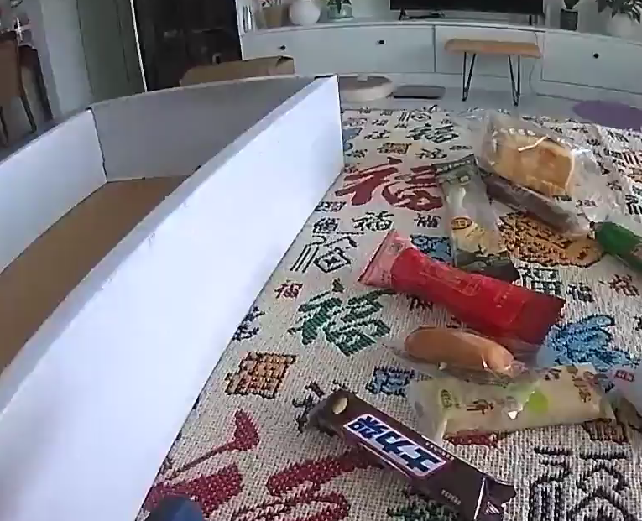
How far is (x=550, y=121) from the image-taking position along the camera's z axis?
624mm

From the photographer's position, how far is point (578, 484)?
0.19 meters

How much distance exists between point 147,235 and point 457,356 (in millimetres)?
162

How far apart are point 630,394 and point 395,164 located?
360mm

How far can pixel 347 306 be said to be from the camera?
0.33 metres

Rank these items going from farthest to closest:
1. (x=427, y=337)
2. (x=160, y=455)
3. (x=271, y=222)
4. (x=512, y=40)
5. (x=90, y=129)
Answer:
(x=512, y=40) > (x=90, y=129) > (x=271, y=222) > (x=427, y=337) > (x=160, y=455)

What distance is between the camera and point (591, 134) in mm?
579

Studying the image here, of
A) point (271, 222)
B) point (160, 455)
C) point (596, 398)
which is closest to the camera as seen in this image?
point (596, 398)

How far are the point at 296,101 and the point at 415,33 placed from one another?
2.58 m

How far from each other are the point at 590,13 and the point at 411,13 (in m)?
1.00

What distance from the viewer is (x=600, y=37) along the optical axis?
2.30 meters

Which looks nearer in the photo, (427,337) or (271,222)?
(427,337)

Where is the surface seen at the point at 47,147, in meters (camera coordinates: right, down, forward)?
(-0.296, -0.130, 0.492)

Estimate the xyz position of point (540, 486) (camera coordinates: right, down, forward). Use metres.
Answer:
(0.096, 0.100, 0.199)

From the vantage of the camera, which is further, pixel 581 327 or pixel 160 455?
pixel 581 327

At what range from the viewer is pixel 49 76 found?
12.194 feet

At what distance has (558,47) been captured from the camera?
7.888 feet

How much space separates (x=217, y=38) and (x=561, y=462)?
333.8 centimetres

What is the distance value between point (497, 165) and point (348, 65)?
104.65 inches

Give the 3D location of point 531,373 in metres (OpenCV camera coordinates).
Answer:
(0.105, 0.055, 0.239)

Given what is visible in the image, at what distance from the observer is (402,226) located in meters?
0.41

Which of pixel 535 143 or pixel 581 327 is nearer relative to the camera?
pixel 581 327

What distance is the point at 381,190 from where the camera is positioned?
471 millimetres
